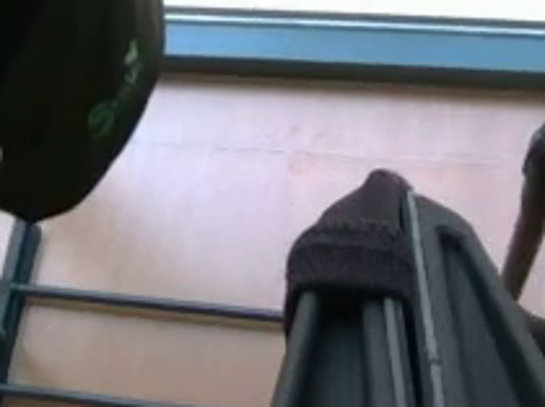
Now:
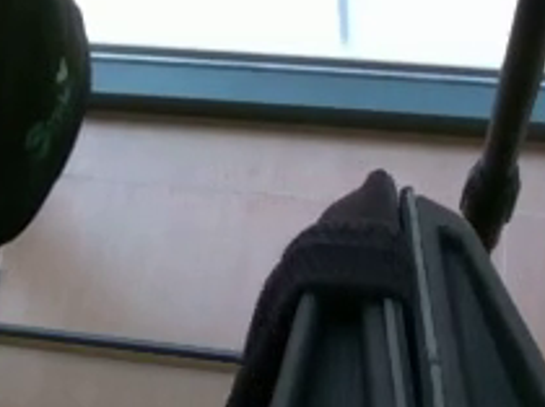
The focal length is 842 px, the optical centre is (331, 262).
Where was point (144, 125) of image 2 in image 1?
[185, 86]
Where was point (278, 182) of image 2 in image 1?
[322, 141]
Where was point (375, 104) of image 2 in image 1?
[418, 60]
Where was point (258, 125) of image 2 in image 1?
[300, 84]
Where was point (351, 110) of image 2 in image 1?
[394, 66]
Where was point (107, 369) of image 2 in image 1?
[156, 330]
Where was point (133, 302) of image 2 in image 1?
[180, 263]
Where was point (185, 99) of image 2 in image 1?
[226, 59]
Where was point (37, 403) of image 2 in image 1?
[89, 364]
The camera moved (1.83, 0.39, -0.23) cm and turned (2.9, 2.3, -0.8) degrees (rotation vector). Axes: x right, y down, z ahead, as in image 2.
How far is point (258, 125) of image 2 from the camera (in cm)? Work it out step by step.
Same point in image 1: (300, 84)
Lens distortion: small
Without the rotation = (300, 84) rotated by (-2.9, -2.3, 0.8) degrees = (269, 127)
Parallax in x = 269 - 258 = 11 px
Pixels from centre = 269 - 331 = -62 px
Depth = (focal length * move right - pixels from centre * move ahead) / parallax = (842 * 1.83 - (-62) * (-0.23)) / 11 = (1540.86 - 14.26) / 11 = 1526.6 / 11 = 138.8 cm
